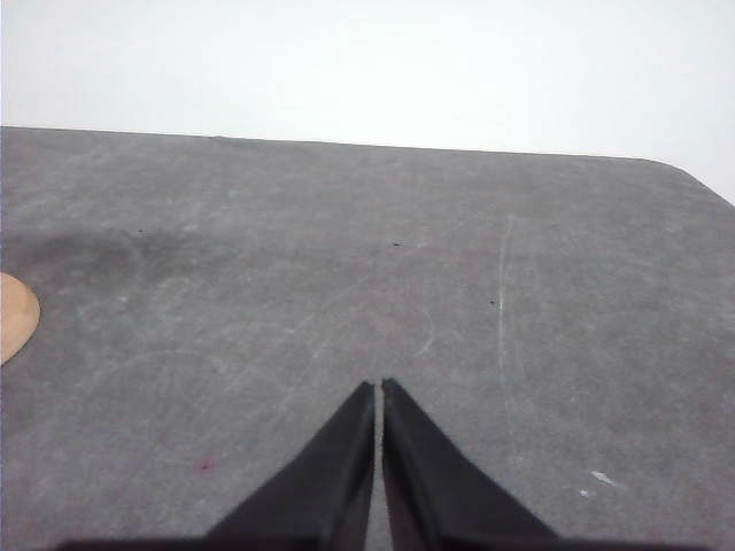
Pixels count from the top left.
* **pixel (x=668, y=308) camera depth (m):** 0.39
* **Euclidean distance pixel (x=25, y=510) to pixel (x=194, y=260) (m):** 0.23
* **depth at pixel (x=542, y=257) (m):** 0.45
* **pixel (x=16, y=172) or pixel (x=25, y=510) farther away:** pixel (x=16, y=172)
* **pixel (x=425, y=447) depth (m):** 0.09
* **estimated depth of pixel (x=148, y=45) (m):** 0.65
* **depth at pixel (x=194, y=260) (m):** 0.42
